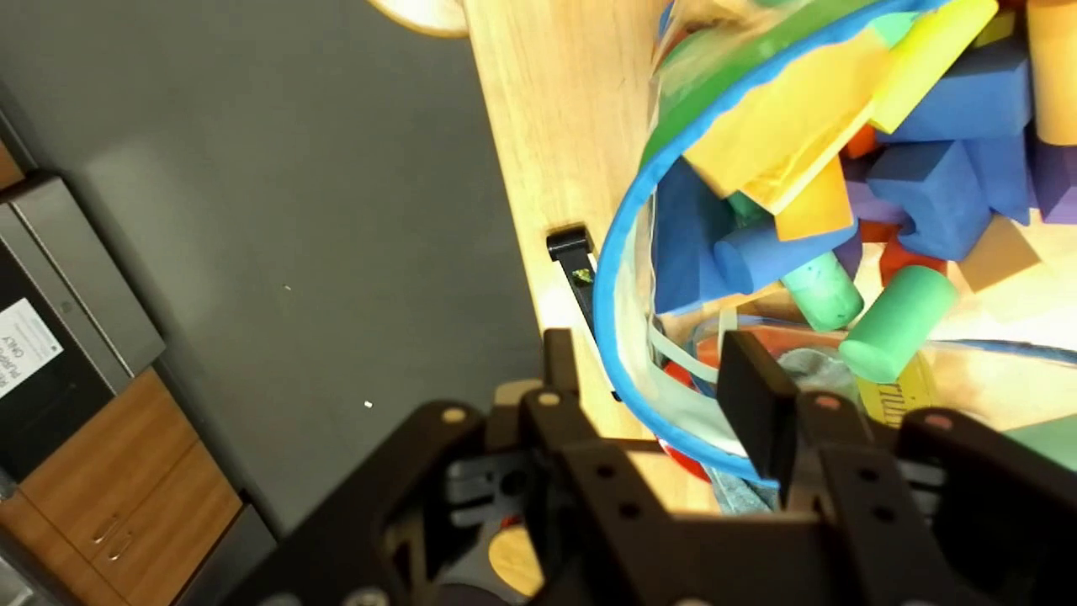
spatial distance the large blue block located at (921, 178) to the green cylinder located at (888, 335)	9.8 cm
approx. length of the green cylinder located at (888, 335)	8.2 cm
